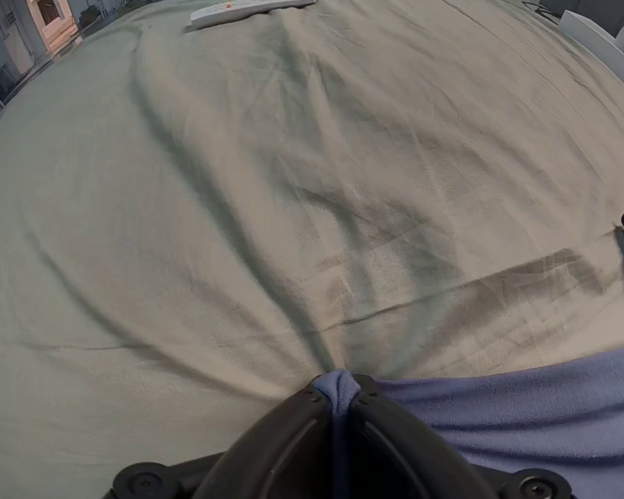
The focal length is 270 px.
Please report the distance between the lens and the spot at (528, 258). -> About 106 millimeters from the camera.
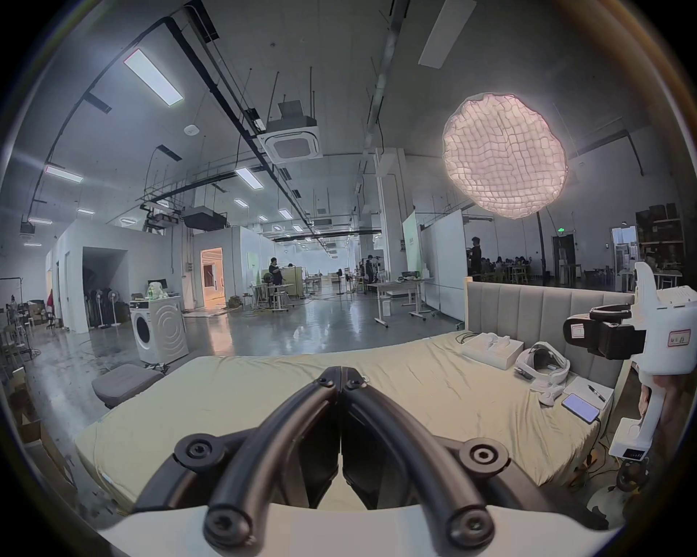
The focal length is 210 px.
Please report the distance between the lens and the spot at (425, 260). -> About 4484 millimeters from the camera.
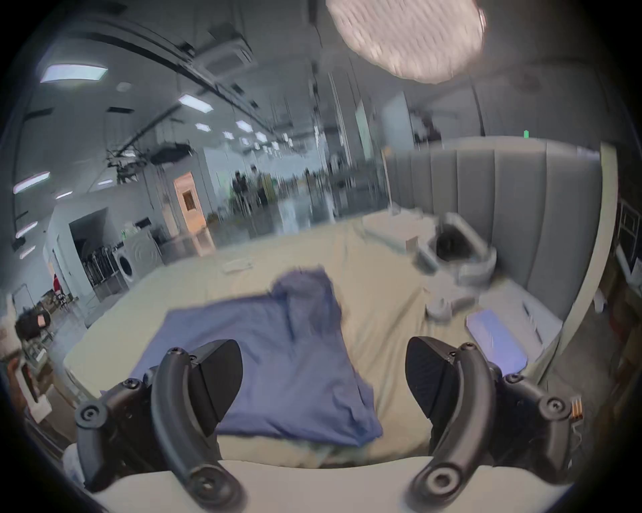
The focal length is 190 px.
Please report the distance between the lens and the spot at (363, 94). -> About 4575 millimeters from the camera.
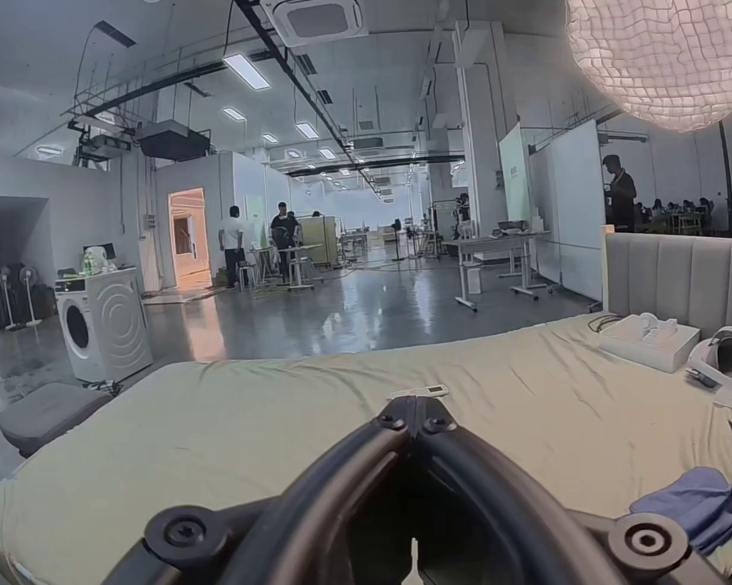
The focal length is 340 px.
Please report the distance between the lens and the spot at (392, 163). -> About 6890 millimeters from the camera.
